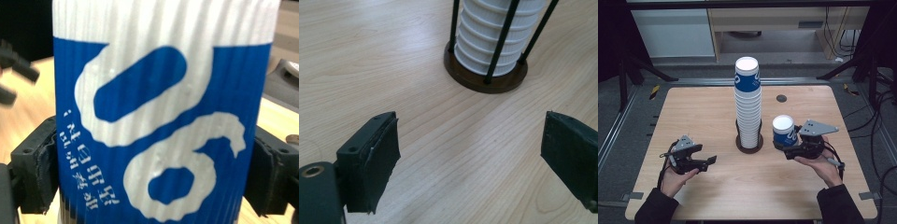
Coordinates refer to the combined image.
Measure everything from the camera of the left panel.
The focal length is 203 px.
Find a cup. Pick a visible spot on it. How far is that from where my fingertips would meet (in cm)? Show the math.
Where the fingertips would meet: pixel (142, 127), depth ≈ 11.2 cm
Cup: pixel (163, 112), depth ≈ 4.8 cm
Ahead = object depth - fingertip depth = 4.8 - 11.2 = -6.4 cm
Right of the fingertips ≈ 0.0 cm
Down from the fingertips ≈ -0.8 cm
Total distance = sqrt(ahead^2 + right^2 + down^2) = sqrt((-6.4)^2 + 0.0^2 + (-0.8)^2) = 6.4 cm
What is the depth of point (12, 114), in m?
0.373
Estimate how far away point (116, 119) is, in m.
0.051
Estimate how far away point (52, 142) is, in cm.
7.5
